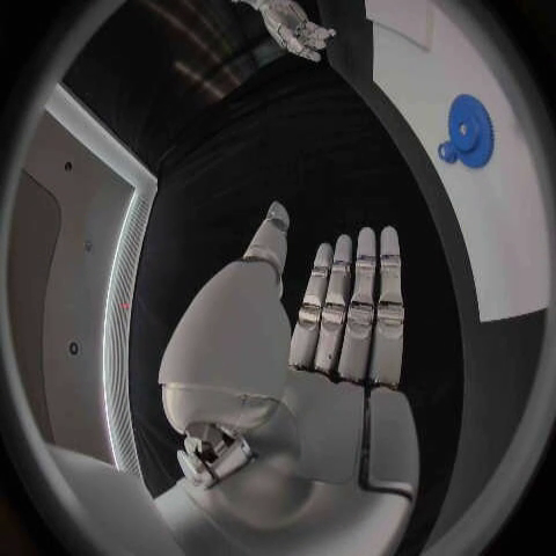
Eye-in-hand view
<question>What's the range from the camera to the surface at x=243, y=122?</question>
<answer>97.4 centimetres, roughly.</answer>
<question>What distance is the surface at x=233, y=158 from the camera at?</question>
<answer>The depth is 94.2 centimetres.</answer>
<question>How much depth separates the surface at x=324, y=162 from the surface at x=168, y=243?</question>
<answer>The surface at x=168, y=243 is farther by 31.6 centimetres.</answer>
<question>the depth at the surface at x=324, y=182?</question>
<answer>The depth is 71.7 centimetres.</answer>
